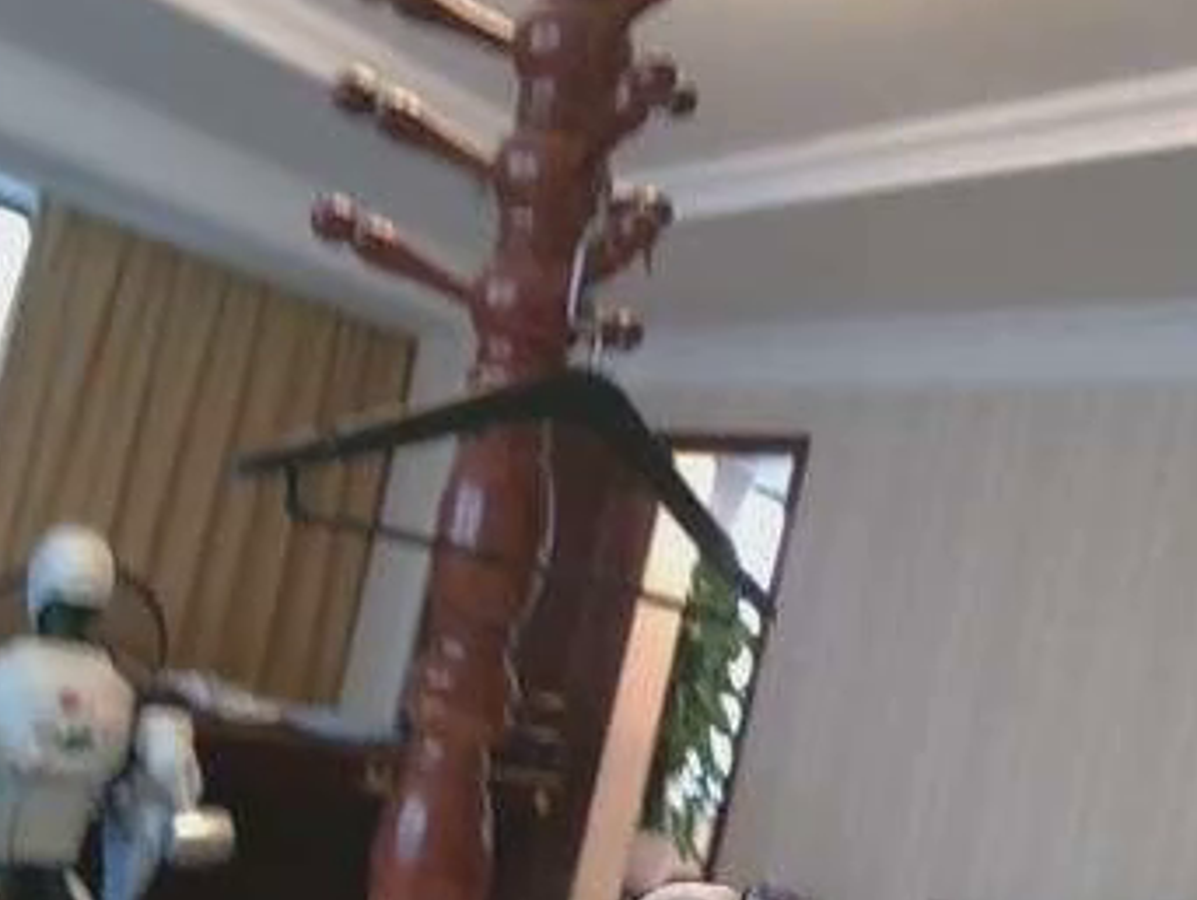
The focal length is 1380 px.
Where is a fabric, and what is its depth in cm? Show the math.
Position in the image: (155, 365)
Edges: (149, 579), (248, 280)
Size in the image = sqrt((248 - 149)^2 + (579 - 280)^2) = 315 px
Actual size: about 114.5 cm
Distance from the camera = focal length * actual size / size in the image = 1380 * 114.5 / 315 = 501.6 cm
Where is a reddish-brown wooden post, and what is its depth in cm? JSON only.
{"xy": [582, 85], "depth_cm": 95.4}
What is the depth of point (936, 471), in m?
4.433
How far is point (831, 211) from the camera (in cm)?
375.2
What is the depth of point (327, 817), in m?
3.450
